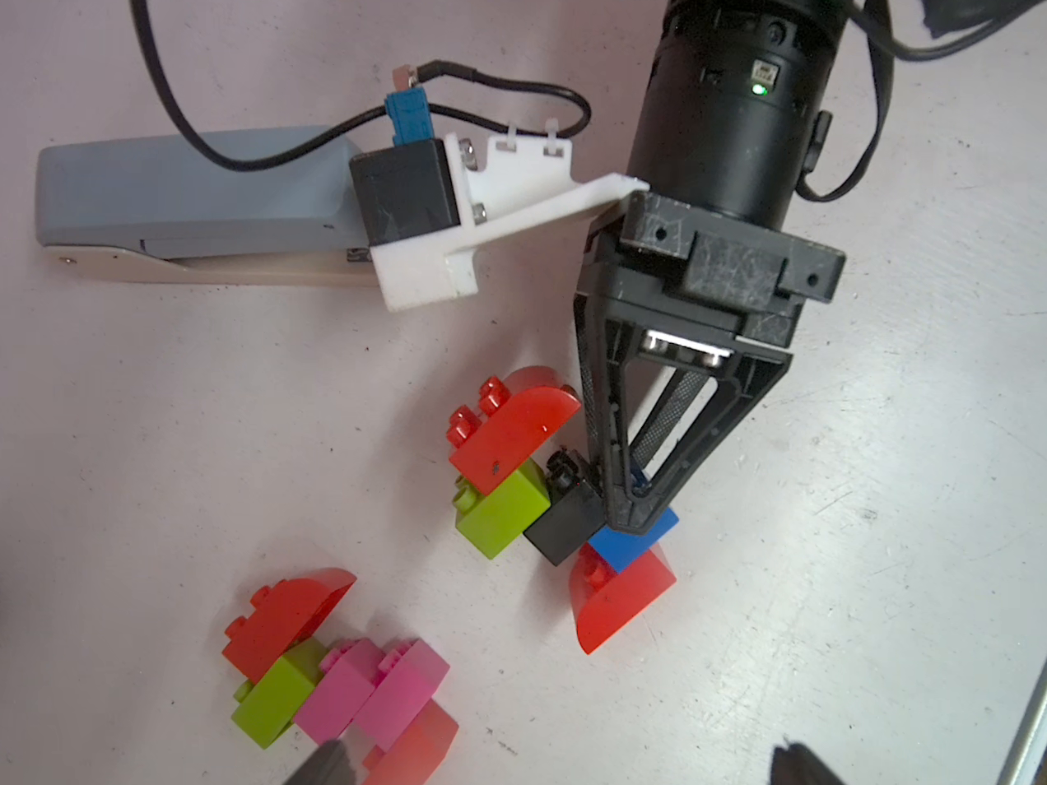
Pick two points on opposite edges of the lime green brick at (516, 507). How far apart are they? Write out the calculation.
Physical size ≈ 3.6 cm
Edges: (455, 523), (549, 499)
Size in the image = √((549 - 455)² + (523 - 499)²) = 97 px
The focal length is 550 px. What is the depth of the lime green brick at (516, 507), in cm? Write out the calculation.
Distance = focal length × physical size / size in the image = 550 × 3.6 / 97 = 20.4 cm
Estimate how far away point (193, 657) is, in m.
0.256
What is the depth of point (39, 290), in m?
0.264
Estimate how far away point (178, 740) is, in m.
0.255
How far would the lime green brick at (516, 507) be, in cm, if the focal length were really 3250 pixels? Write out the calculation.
Distance = focal length × physical size / size in the image = 3250 × 3.6 / 97 = 120.6 cm
